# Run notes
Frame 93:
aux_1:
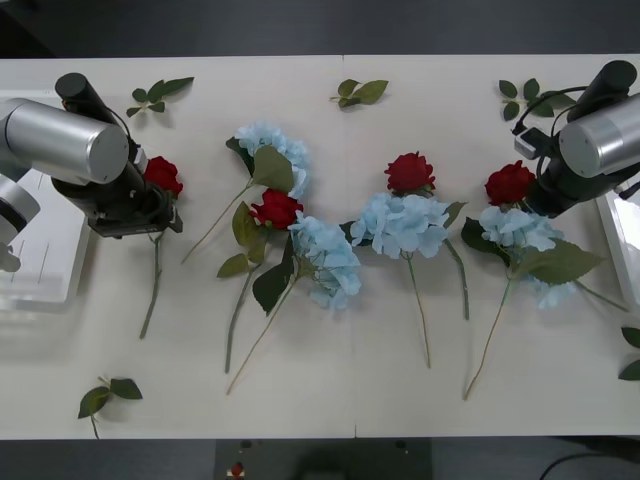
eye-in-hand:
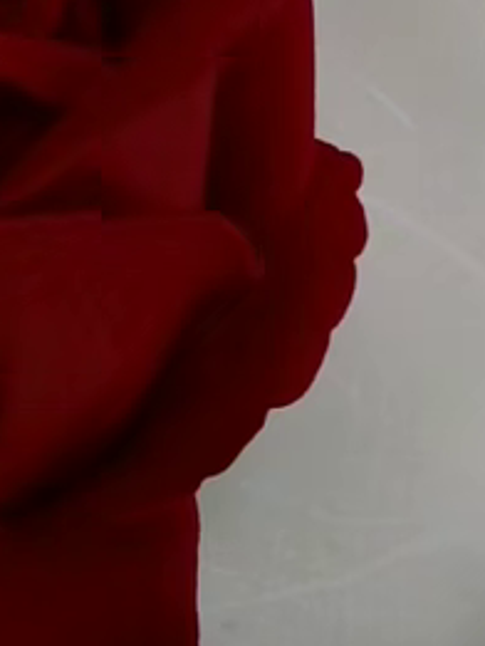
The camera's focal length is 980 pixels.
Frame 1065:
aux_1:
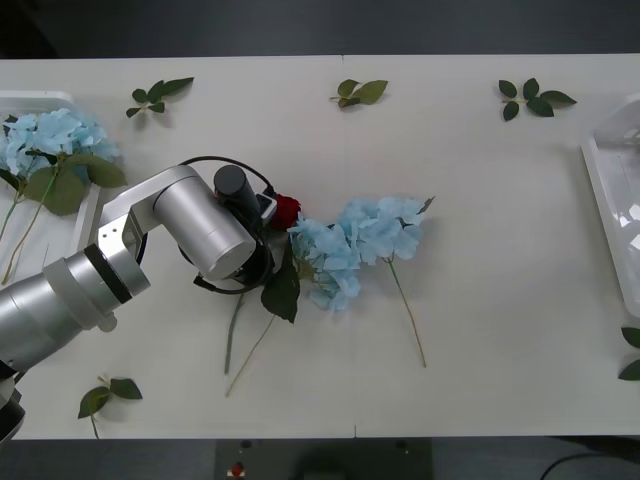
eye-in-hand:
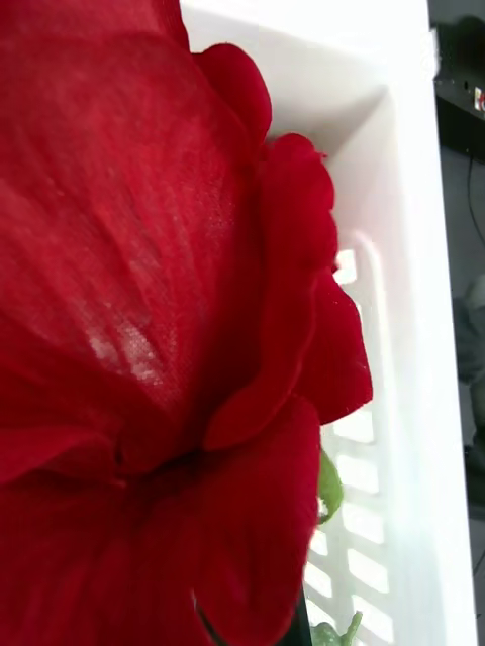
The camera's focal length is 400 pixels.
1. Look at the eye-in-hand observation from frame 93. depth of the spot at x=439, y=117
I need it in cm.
I'd estimate 13.0 cm.
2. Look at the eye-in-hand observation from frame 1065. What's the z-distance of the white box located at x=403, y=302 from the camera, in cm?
16.3 cm.
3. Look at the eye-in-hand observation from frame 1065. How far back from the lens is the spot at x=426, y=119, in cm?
Somewhere near 15.8 cm.
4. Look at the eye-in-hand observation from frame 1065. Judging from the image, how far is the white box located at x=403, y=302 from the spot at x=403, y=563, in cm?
I'd say 11.9 cm.
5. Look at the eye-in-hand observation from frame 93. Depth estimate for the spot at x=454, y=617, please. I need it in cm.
About 17.1 cm from the camera.
